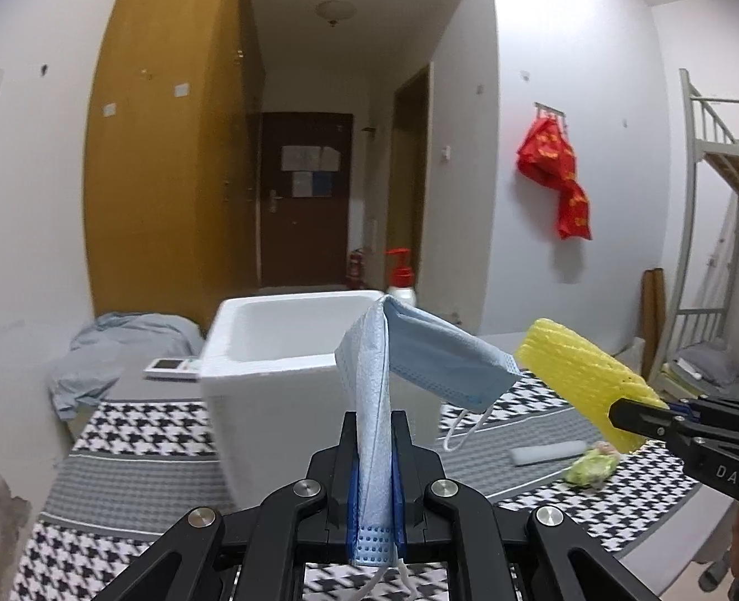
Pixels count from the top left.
What's the difference between how far the tabletop at (160, 447) is and how far the blue face mask at (416, 357) is from the camera? (in cm)
By about 18.8 centimetres.
what is distance of the houndstooth mat at (110, 424) to the camera
(in cm)
I'd estimate 34.4 centimetres.
I want to know how far the point at (153, 195) is from the camera. (in cm)
That's 118.6 centimetres.
